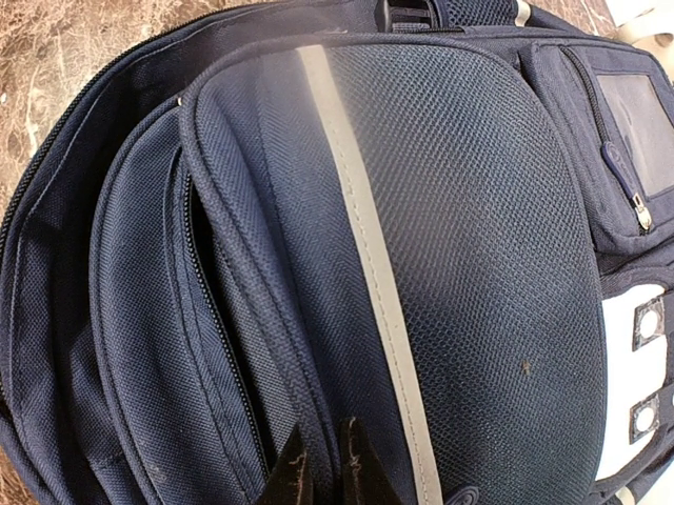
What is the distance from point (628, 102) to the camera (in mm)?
157

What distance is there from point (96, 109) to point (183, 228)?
0.054 m

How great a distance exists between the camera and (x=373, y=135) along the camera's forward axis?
0.110 meters

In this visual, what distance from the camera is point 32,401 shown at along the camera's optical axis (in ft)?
0.279

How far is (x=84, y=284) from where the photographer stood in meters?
0.106

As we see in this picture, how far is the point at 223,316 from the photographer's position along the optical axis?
10.0 centimetres

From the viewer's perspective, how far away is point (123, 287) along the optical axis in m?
0.098

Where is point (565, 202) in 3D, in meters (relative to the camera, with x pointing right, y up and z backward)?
(0.096, 0.020, -0.123)

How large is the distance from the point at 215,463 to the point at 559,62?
0.231 metres

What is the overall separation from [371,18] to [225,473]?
0.681 ft

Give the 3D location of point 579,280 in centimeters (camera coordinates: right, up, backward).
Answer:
(10.2, -1.1, -12.2)

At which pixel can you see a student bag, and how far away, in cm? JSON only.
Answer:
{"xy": [463, 210], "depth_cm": 11.5}

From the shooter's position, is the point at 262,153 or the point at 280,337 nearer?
the point at 280,337

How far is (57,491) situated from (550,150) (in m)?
0.228

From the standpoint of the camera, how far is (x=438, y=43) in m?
0.118

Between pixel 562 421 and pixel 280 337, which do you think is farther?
pixel 562 421

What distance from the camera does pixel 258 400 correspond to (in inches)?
3.84
